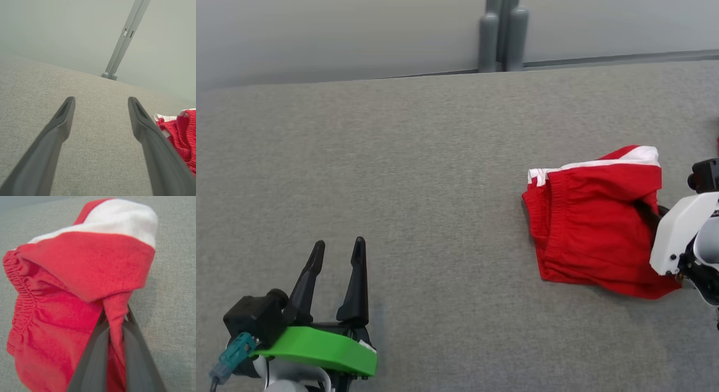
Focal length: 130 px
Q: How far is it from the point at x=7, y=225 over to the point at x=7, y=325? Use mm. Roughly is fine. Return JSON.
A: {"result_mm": 242}
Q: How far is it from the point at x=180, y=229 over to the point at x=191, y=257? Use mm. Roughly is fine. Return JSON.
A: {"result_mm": 47}
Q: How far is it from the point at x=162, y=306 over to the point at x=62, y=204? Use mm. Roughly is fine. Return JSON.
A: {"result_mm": 290}
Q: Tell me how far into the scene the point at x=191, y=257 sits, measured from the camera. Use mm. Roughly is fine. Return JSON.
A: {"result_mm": 148}
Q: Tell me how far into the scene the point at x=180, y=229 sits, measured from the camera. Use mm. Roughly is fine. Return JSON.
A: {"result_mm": 168}
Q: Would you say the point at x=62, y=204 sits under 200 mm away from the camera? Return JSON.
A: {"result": false}
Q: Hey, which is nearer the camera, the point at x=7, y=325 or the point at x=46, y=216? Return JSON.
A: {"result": "point at x=7, y=325"}
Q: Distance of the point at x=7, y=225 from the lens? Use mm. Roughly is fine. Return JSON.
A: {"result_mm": 310}
